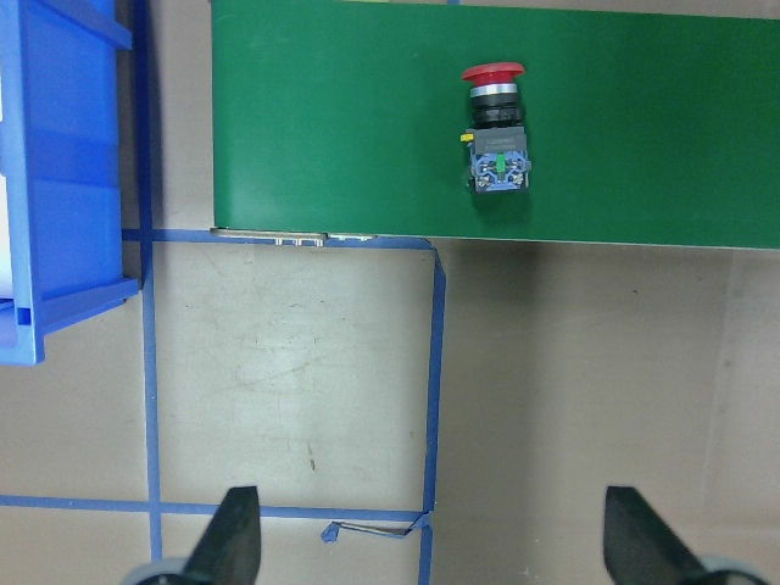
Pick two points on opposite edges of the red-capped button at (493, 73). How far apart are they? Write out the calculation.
Physical span ≈ 3.9 cm
Edge pixels: (462, 77), (524, 70)
Span in the image = sqrt((524 - 462)^2 + (77 - 70)^2) = 62 px
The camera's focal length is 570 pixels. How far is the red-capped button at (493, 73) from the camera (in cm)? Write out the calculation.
Depth = focal length * physical span / span in the image = 570 * 3.9 / 62 = 35.9 cm
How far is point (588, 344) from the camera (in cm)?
47.1
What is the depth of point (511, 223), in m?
0.386
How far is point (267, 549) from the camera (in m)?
0.502
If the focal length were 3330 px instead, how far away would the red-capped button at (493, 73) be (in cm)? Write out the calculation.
Depth = focal length * physical span / span in the image = 3330 * 3.9 / 62 = 209.5 cm
